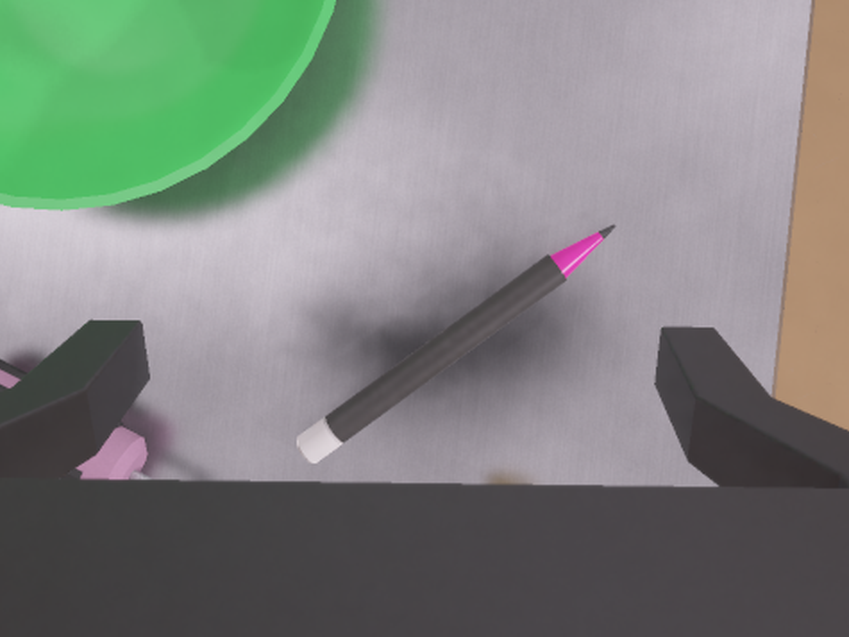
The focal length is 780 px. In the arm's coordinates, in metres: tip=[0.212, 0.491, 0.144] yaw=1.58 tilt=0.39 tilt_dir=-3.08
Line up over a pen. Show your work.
Pen: at (444, 349)
Where the gripper would land: (431, 311)
Offset right in the picture ≈ 0.004 m
Offset up in the picture ≈ -0.011 m
Picture right, in the arm's axes = (cos(yaw), sin(yaw)) = (cos(1.58), sin(1.58)) = (-0.009, 1.000)
Picture up, in the arm's axes = (-sin(yaw), cos(yaw)) = (-1.000, -0.009)
Move = offset right * picture right + offset up * picture up = 0.004 * (-0.009, 1.000) + (-0.011) * (-1.000, -0.009) = (0.011, 0.004) m
Goal = tip + move = (0.212, 0.491) + (0.011, 0.004) = (0.223, 0.495) m
Length of the move = sqrt(0.011^2 + 0.004^2) = 0.012 m
Lined up before the move (within 0.02 m)? 0.012 < 0.02, so yes
